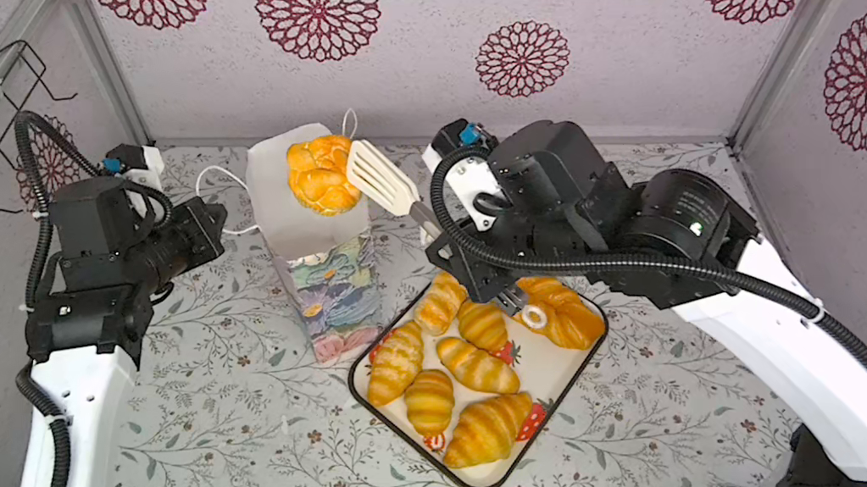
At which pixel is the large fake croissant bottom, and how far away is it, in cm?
(486, 432), 83.0 cm
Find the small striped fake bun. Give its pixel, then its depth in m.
(430, 392), 0.873 m
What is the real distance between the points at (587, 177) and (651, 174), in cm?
83.7
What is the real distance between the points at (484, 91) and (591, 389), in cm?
57.9
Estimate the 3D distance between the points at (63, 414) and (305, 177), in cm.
30.2
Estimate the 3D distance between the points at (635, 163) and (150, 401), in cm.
93.4
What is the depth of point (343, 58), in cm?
114.0
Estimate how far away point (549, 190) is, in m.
0.437
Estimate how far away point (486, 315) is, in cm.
95.0
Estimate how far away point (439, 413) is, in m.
0.867
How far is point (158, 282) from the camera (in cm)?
62.0
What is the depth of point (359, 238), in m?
0.783
